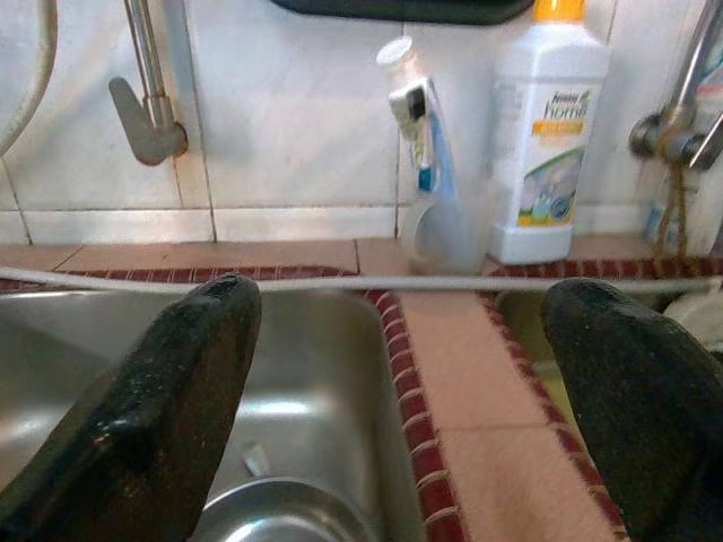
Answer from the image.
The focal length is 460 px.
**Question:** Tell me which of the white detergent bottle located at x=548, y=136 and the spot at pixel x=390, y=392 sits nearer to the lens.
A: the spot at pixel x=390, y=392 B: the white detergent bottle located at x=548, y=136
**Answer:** A: the spot at pixel x=390, y=392

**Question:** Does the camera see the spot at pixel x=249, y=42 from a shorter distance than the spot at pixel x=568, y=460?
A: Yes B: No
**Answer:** B: No

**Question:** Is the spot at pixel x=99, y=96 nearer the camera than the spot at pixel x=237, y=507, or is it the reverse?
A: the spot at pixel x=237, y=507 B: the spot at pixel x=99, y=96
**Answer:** A: the spot at pixel x=237, y=507

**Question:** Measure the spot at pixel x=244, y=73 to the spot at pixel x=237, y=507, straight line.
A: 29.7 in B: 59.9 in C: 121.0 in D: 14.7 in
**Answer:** D: 14.7 in

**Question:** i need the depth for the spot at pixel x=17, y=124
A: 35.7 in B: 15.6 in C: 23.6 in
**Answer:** B: 15.6 in

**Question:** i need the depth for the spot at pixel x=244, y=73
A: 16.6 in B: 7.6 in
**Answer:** A: 16.6 in

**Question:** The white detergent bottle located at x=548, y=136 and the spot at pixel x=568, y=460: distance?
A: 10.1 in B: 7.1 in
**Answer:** A: 10.1 in

